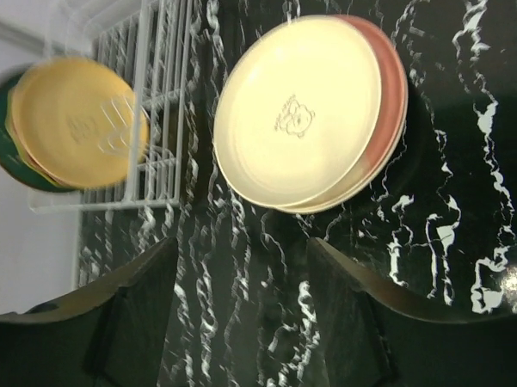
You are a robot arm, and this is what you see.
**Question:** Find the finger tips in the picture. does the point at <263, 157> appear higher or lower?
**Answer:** Higher

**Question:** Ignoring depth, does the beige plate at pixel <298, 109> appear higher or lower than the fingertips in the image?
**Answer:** Higher

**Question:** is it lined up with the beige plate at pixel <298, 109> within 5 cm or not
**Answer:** No

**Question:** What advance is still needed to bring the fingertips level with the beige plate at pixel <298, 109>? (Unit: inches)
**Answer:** 8.9 in

